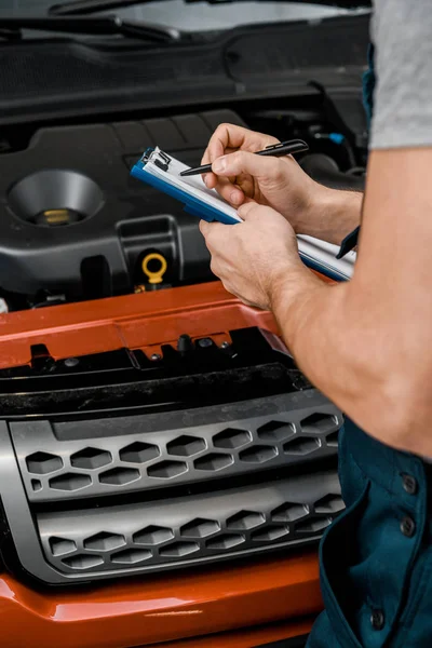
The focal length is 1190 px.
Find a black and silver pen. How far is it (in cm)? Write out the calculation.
Location: (266, 151)
Opposite edges: (180, 174), (306, 144)
Apparent span = sqrt((306 - 180)^2 + (174 - 144)^2) = 130 px
Real span: about 15.1 cm
Depth = focal length * real span / apparent span = 1190 * 15.1 / 130 = 138.2 cm
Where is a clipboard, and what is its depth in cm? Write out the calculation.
Location: (226, 214)
Opposite edges: (137, 162), (351, 272)
Apparent span = sqrt((351 - 137)^2 + (272 - 162)^2) = 241 px
Real span: about 27.9 cm
Depth = focal length * real span / apparent span = 1190 * 27.9 / 241 = 137.8 cm
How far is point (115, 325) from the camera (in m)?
1.538
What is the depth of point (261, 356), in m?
1.498
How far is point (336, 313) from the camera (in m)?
1.064
